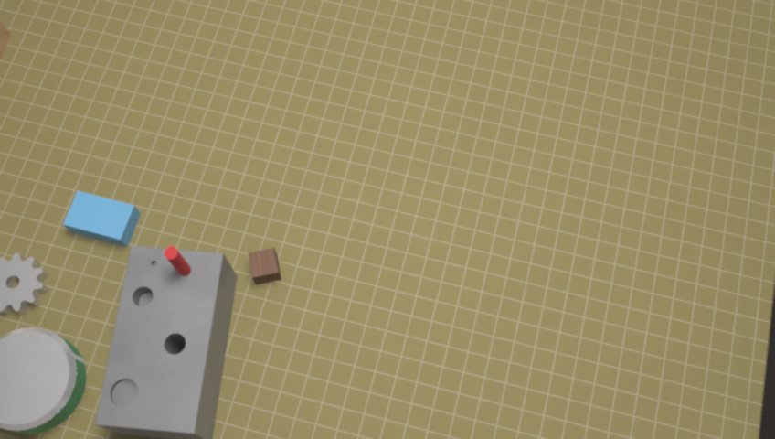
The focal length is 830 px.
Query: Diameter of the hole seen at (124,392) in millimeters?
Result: 22
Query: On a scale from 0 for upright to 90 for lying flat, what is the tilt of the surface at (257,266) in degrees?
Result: 90
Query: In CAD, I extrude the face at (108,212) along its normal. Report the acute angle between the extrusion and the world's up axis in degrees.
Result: 0
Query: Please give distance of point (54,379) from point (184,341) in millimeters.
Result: 109
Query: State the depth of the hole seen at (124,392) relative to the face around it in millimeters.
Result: 7
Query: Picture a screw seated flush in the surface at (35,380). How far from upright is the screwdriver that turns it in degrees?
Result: 0
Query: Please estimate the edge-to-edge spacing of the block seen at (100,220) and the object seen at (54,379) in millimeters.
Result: 93
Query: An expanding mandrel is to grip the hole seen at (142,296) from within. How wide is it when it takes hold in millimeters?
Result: 17
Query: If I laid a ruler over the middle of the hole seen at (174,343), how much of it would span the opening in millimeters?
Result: 17
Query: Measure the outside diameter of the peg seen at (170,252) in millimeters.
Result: 11
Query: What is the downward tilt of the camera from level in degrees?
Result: 70
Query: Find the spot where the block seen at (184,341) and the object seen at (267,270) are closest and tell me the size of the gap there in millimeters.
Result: 15
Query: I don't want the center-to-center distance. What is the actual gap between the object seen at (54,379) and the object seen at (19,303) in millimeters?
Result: 22
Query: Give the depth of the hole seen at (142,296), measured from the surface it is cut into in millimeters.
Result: 18
